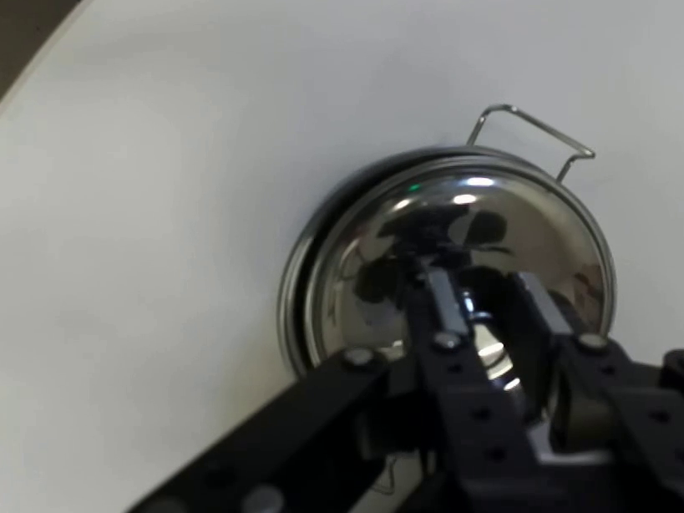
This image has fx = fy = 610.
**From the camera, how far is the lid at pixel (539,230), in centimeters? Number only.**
18.6

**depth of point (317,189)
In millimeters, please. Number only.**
214

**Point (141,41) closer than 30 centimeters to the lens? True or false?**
True.

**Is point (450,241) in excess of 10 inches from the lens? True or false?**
False.

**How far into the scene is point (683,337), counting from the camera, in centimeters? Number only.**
24.1

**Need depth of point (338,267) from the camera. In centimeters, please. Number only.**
18.7

